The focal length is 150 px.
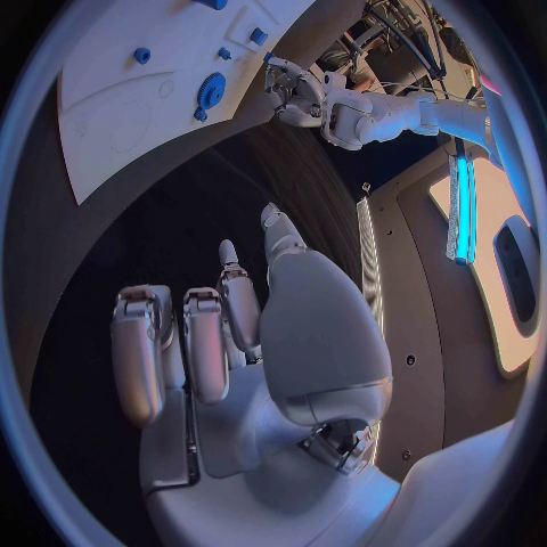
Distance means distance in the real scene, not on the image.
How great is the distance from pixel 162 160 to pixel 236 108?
22.8 centimetres

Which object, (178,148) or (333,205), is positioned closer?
(178,148)

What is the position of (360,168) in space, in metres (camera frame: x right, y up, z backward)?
(1.672, 1.546, -2.267)

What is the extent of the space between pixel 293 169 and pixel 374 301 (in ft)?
4.56

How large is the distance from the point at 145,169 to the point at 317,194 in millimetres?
1633

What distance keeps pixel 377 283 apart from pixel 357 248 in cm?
56.8

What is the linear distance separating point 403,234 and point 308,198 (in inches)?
52.28

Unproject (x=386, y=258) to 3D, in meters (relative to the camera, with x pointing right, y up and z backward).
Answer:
(1.432, 0.150, -1.545)

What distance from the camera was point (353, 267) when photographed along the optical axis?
167.8cm

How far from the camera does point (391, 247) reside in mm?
1546

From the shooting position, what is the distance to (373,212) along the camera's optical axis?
214.9 cm

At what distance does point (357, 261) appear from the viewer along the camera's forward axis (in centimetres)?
180.7

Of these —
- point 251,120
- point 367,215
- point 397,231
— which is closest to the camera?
point 251,120

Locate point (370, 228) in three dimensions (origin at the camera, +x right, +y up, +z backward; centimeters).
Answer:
(156.9, 55.7, -202.9)

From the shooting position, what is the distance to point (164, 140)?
18.7 cm

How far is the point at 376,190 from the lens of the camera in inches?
92.13

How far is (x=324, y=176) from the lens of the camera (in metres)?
1.87

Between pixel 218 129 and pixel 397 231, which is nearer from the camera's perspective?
pixel 218 129

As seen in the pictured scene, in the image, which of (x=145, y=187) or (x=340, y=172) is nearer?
(x=145, y=187)

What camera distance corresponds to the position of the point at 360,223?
2.28 metres

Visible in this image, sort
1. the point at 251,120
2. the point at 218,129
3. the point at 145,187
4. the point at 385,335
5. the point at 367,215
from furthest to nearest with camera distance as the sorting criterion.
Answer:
the point at 367,215, the point at 385,335, the point at 251,120, the point at 218,129, the point at 145,187

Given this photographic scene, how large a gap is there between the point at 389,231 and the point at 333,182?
3.245ft

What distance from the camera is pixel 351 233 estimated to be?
76.40 inches
